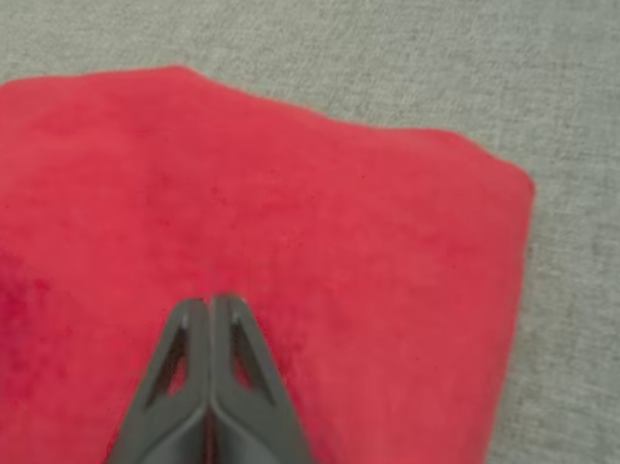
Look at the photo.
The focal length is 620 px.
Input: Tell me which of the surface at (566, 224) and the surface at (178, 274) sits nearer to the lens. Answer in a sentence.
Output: Comparing the surface at (566, 224) with the surface at (178, 274), the nearer to the camera is the surface at (178, 274).
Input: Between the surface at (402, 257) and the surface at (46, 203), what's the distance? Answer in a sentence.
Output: Between the surface at (402, 257) and the surface at (46, 203), the distance is 0.073 metres.
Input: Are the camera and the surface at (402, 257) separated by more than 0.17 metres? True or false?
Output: false
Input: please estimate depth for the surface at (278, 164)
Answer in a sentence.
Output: The estimated depth of the surface at (278, 164) from the camera is 0.128 metres.
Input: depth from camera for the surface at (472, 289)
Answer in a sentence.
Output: The distance between the lens and the surface at (472, 289) is 0.116 metres.
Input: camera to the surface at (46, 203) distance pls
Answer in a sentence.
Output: The camera sees the surface at (46, 203) at a depth of 0.124 metres.
